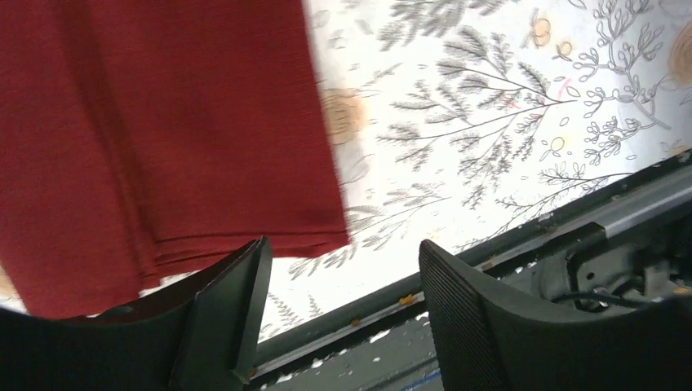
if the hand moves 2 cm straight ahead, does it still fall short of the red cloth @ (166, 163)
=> yes
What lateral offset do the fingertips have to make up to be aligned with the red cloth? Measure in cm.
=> 8.8 left
